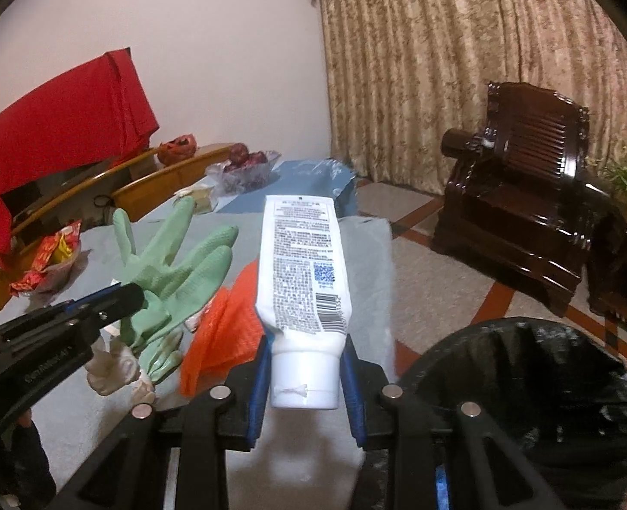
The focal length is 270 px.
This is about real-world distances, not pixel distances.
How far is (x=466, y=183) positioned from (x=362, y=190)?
3.728ft

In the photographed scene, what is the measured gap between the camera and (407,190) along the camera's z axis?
208.2 cm

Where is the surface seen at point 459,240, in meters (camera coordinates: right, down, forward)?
(0.706, -0.079, 1.152)

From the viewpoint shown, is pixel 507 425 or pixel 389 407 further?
pixel 507 425

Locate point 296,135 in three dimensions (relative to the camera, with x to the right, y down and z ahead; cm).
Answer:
(-15.1, -108.9, 224.1)

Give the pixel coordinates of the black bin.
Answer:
(533, 394)

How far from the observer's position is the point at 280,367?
0.317 feet

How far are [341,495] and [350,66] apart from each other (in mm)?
2649

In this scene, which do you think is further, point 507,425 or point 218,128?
point 218,128

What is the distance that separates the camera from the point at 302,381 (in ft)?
0.30

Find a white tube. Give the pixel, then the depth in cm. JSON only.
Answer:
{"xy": [303, 273], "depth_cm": 12.8}

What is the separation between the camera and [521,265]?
90.4cm

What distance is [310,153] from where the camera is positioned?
7.957ft

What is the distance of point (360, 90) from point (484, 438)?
8.287 ft

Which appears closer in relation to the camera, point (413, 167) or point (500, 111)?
point (500, 111)

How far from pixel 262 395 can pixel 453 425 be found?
6.4cm

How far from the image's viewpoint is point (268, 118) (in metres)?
1.99

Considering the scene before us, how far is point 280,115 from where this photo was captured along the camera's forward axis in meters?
2.05

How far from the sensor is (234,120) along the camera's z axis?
70.78 inches

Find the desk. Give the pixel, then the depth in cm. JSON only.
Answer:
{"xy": [365, 256], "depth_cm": 41.1}
